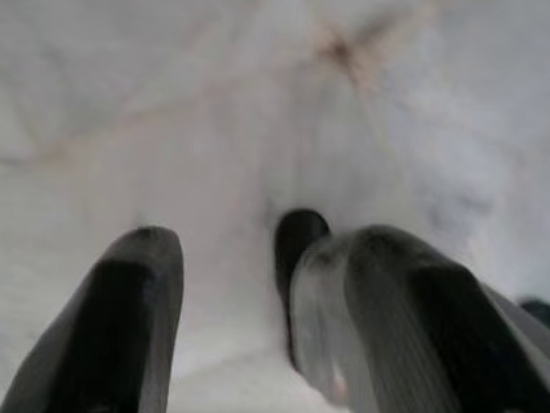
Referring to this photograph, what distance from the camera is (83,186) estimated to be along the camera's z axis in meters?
0.654

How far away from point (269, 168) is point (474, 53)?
29.3 centimetres

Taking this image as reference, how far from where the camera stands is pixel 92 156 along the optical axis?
65.5 centimetres

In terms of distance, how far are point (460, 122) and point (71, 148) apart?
48.6cm

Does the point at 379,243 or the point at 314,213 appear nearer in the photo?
the point at 379,243

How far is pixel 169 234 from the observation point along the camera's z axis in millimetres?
100

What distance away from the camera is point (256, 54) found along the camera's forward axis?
0.670 metres

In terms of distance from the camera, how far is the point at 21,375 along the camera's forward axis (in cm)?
6.5

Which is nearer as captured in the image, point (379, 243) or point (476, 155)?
point (379, 243)

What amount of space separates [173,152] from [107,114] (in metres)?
0.096

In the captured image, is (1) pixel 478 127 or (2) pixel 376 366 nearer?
(2) pixel 376 366

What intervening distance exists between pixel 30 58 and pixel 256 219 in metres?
0.356

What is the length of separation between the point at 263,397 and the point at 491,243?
0.341 metres

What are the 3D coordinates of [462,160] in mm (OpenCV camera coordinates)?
(230, -57, 688)

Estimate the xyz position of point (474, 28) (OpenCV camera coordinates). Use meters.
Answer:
(0.247, -0.222, 0.693)

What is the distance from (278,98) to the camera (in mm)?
671

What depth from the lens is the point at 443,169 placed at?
0.686 metres

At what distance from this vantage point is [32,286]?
2.140ft

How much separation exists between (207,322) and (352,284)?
587 millimetres

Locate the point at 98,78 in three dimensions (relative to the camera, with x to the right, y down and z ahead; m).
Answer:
(-0.222, -0.161, 0.658)

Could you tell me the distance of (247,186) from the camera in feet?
2.186
